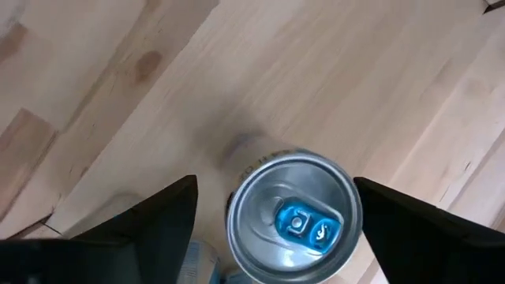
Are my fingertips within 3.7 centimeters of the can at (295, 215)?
yep

